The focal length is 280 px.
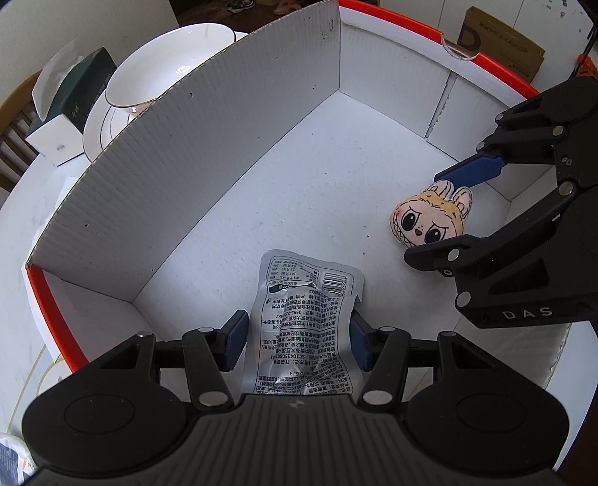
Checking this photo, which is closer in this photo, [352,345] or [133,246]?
[352,345]

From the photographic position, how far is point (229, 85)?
149mm

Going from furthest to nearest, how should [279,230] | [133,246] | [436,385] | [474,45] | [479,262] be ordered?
[474,45] > [279,230] > [133,246] > [479,262] > [436,385]

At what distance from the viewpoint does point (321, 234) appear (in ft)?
0.659

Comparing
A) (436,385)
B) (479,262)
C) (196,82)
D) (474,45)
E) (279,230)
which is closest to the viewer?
(436,385)

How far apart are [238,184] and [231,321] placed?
4.93 inches

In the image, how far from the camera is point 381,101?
0.223 meters

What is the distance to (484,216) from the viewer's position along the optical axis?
0.638 feet

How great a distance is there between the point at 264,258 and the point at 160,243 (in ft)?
0.254

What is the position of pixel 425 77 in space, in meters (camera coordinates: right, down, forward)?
(0.099, -0.131, 0.167)

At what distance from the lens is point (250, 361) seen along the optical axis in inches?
5.50

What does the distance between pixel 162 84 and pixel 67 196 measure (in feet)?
0.490

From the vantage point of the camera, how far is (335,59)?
0.206m

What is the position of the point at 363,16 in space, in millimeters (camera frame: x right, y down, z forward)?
(51, -175, 152)

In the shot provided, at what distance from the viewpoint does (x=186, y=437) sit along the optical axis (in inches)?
1.79

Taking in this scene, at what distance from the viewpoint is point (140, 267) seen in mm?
181

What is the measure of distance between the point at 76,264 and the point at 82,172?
0.202 m

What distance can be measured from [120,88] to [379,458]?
0.893ft

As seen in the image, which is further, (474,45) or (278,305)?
(474,45)

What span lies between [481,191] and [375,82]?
13.3cm

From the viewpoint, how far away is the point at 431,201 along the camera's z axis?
0.515ft

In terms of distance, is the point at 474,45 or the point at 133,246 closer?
the point at 133,246

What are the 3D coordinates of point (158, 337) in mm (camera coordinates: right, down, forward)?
(-101, 65, 181)
